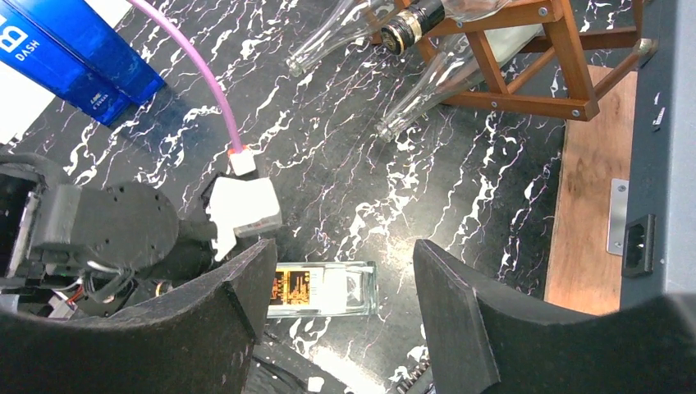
the surface at x=584, y=48 range from camera (centimetres): 42.1
the surface at x=169, y=268 camera range (centimetres): 30.1
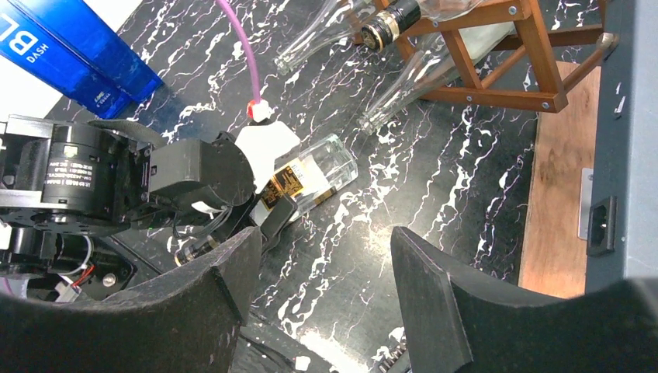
the surface at x=323, y=217 range from camera (centimetres): 49.8
the surface at x=590, y=149 camera range (centimetres): 46.6
